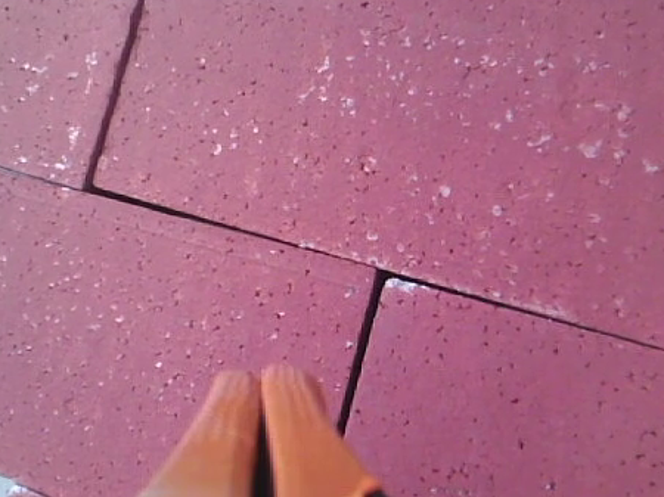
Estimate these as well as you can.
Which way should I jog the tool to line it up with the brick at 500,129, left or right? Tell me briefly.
Aligning the TCP with the brick at 500,129 requires a shift to the right.
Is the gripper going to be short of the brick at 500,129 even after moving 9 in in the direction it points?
No
